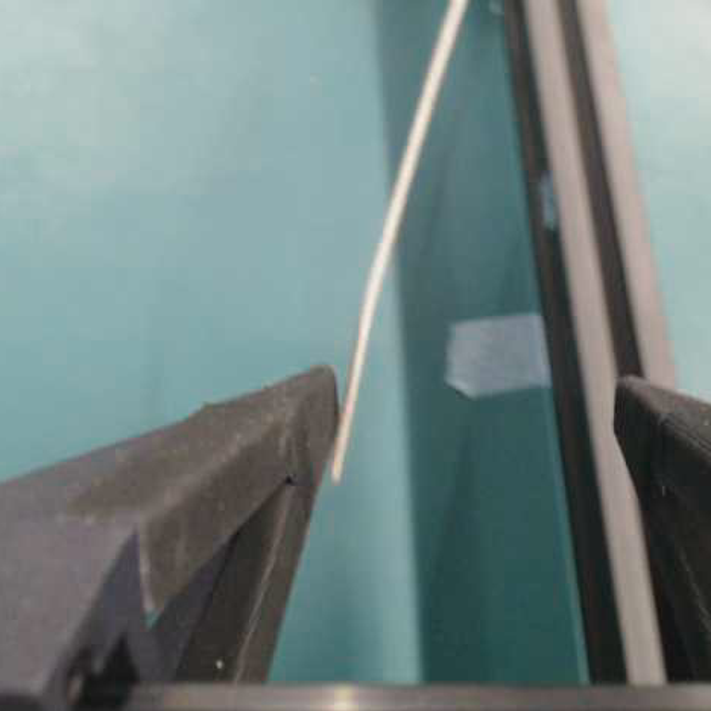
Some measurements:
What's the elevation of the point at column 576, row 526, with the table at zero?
2.7 cm.

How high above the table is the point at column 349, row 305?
0.0 cm.

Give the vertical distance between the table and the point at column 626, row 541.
3.6 cm.

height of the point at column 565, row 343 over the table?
3.1 cm.

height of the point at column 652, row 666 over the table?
3.8 cm.

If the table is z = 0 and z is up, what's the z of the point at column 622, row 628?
3.7 cm.

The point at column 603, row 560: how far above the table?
3.4 cm.

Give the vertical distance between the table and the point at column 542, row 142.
3.1 cm.

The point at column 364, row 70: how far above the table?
0.0 cm.

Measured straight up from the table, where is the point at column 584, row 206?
3.3 cm.

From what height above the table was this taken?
19.3 cm.

